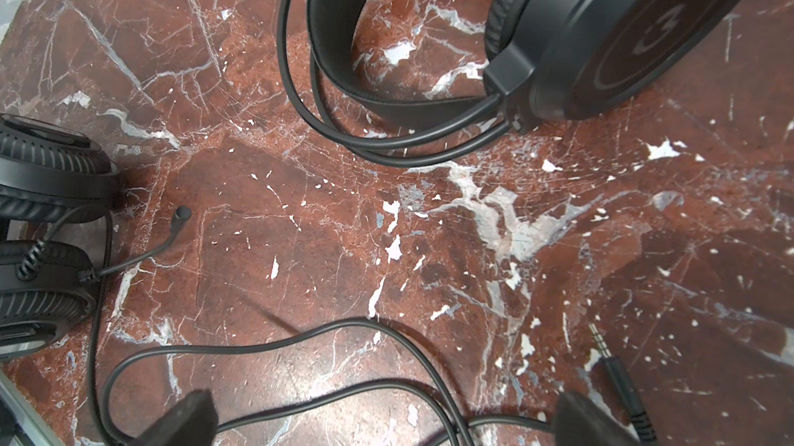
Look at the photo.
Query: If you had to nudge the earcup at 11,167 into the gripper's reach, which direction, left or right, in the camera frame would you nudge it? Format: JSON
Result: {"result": "right"}
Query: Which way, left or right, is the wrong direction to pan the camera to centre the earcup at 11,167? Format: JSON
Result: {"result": "right"}
